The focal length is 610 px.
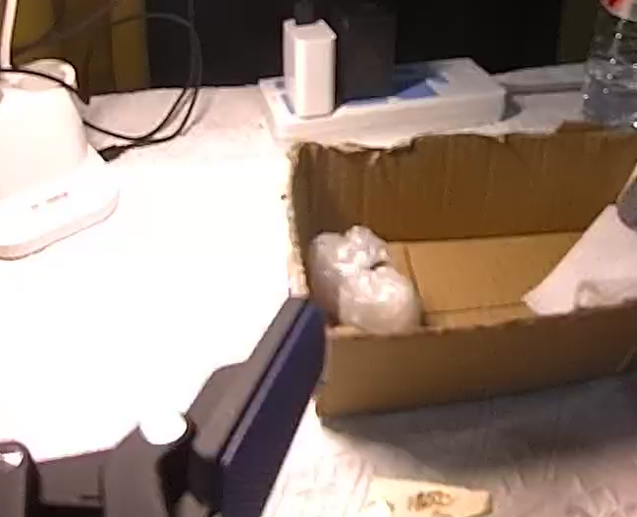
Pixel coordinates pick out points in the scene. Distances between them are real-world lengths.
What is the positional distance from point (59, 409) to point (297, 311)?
198mm

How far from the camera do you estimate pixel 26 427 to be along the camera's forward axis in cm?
25.0

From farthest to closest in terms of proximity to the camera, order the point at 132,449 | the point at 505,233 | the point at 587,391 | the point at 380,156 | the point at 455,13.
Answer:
the point at 455,13, the point at 505,233, the point at 380,156, the point at 587,391, the point at 132,449

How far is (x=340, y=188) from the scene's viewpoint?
0.320 m

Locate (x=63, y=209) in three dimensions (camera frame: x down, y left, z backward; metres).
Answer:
(-0.024, 0.161, -0.353)

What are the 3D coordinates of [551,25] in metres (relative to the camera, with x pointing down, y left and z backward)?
(-0.464, -0.451, -1.064)

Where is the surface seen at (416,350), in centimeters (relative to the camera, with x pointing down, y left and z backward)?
(3.5, -3.5, -22.1)

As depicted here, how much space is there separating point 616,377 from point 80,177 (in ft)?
1.120

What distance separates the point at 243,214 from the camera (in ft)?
1.220

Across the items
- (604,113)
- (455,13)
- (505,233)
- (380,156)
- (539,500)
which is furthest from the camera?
(455,13)

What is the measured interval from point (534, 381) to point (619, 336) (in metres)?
0.045

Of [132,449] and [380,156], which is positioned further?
[380,156]

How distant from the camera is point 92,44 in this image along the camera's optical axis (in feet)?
1.813

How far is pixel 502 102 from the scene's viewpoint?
1.484ft

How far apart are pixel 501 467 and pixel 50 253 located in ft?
0.880

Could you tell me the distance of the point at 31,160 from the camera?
0.350 metres

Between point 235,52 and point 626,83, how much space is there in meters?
0.603

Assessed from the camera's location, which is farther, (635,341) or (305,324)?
(635,341)

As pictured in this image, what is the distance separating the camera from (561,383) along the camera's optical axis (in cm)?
26.6

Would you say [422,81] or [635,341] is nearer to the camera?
[635,341]

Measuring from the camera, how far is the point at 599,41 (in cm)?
42.1

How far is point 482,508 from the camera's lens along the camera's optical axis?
0.667ft

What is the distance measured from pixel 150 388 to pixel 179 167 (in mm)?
181
